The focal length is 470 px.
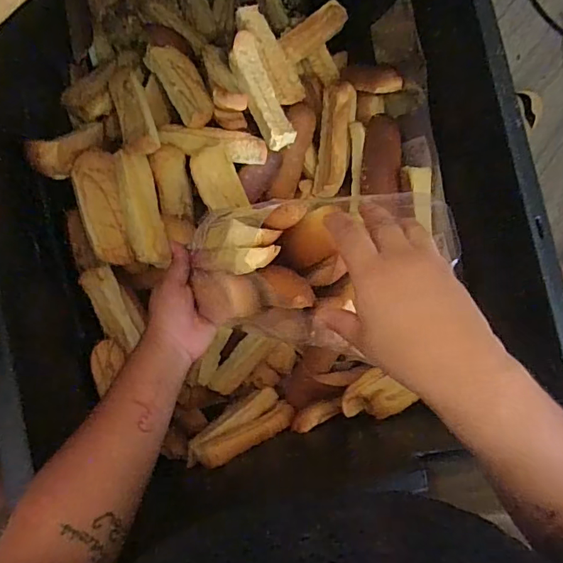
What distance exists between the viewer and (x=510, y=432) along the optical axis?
24.3 cm

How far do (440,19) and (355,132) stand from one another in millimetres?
144

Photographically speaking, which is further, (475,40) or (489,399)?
(475,40)

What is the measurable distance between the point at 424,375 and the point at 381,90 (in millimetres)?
412

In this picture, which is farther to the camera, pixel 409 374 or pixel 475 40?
pixel 475 40

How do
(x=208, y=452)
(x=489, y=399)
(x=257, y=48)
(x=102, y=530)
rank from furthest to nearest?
1. (x=257, y=48)
2. (x=208, y=452)
3. (x=102, y=530)
4. (x=489, y=399)

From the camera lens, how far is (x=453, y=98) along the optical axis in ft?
1.582

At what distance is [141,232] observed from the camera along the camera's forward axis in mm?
499

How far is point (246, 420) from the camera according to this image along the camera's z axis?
54.8 cm

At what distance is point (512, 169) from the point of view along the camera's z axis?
0.426 m

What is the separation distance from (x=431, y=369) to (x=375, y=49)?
479 mm

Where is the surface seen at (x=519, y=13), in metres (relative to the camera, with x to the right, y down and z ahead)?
(0.426, -0.480, 0.846)

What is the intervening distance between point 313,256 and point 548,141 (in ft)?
2.200

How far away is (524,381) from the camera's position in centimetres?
25.1

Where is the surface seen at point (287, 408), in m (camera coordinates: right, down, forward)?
(0.007, 0.157, 0.588)

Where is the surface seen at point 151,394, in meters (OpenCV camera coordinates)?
(-0.106, 0.093, 0.385)

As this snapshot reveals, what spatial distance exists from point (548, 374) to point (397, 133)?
316 millimetres

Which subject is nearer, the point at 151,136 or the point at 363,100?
the point at 151,136

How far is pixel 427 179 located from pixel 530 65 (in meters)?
0.496

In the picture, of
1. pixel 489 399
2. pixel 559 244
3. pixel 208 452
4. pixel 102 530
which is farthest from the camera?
pixel 559 244

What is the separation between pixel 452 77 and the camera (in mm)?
478

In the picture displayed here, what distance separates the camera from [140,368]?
0.391 meters

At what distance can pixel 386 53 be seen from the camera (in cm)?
57.5
